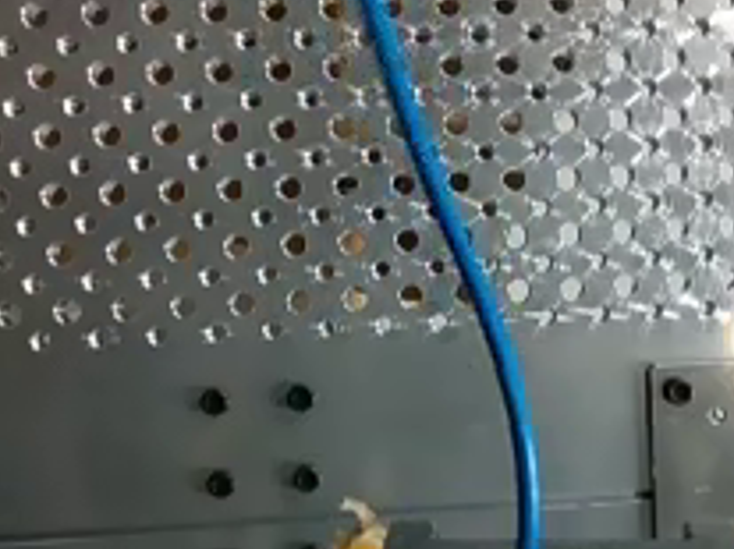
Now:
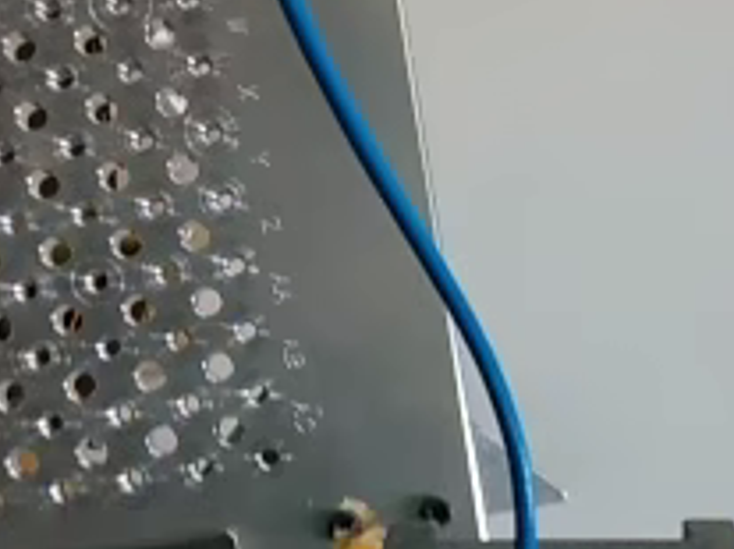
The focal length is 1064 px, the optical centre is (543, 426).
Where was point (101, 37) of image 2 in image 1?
out of view
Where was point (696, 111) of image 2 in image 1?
out of view
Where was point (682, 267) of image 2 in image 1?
out of view
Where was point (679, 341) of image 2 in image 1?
out of view
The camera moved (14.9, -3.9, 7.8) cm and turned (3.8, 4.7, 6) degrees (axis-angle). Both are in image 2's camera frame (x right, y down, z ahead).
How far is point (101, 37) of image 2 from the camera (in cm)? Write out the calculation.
Same point in image 1: out of view, so can't triangulate
Depth by eye ≈ 31.8 cm
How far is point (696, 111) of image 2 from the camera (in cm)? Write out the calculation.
Same point in image 1: out of view, so can't triangulate
Depth by eye ≈ 36.7 cm
